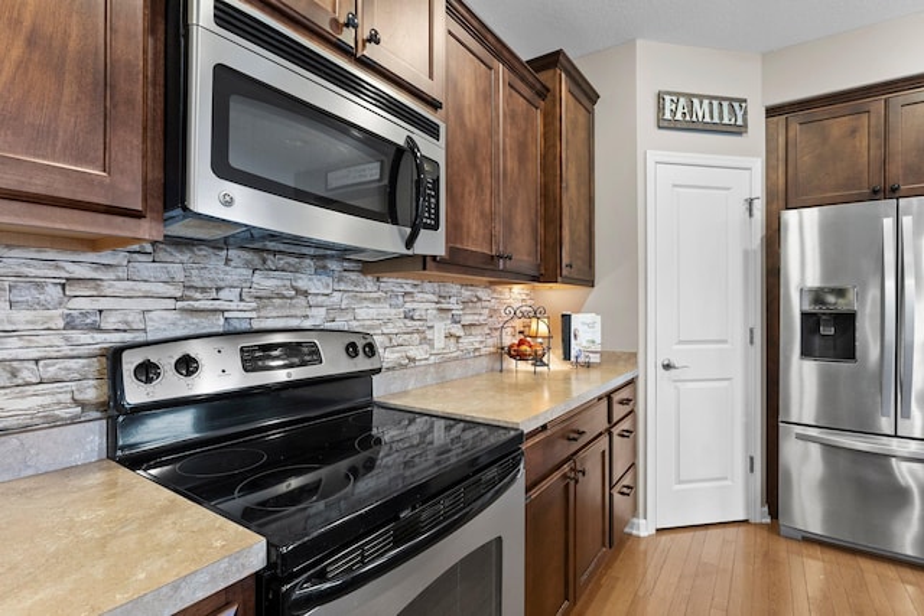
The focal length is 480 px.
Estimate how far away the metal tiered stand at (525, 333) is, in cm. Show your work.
Edges: (525, 303), (525, 368)
Physical size ≈ 35.6 cm
Apparent size = 368 - 303 = 65 px
Depth = focal length * physical size / apparent size = 480 * 35.6 / 65 = 262.9 cm
